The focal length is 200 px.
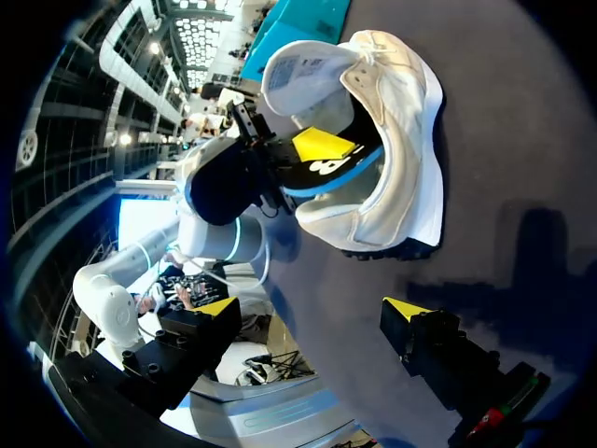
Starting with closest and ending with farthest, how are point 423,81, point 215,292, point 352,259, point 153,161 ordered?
point 423,81
point 352,259
point 215,292
point 153,161

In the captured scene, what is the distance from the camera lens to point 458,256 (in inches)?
5.48

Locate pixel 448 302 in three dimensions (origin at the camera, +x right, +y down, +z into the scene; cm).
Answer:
(12.8, 6.9, 14.2)

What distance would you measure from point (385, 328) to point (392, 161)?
10.3 cm

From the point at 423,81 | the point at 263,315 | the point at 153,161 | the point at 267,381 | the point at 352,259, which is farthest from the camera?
the point at 153,161

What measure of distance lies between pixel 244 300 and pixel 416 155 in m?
1.579

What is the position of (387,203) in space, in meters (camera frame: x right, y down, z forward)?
(0.050, -0.017, 0.122)

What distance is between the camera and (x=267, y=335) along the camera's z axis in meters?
2.701

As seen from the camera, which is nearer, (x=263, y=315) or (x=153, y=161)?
(x=263, y=315)

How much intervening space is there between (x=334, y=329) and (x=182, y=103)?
294.58 inches

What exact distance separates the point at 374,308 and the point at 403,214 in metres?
0.138

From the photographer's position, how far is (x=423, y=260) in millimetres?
170

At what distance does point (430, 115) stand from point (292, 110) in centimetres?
12.9

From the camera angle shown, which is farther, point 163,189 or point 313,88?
point 163,189

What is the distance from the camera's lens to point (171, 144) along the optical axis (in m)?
4.687

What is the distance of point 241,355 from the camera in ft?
7.731

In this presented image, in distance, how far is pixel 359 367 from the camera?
0.741 ft

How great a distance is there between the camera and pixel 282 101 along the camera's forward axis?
0.142 metres

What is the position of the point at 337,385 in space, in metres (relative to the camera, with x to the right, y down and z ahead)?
(0.044, 0.271, 0.258)

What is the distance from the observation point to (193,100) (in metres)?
4.591

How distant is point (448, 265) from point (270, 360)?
7.235 feet

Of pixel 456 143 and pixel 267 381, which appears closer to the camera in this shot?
pixel 456 143

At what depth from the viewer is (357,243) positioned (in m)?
0.137
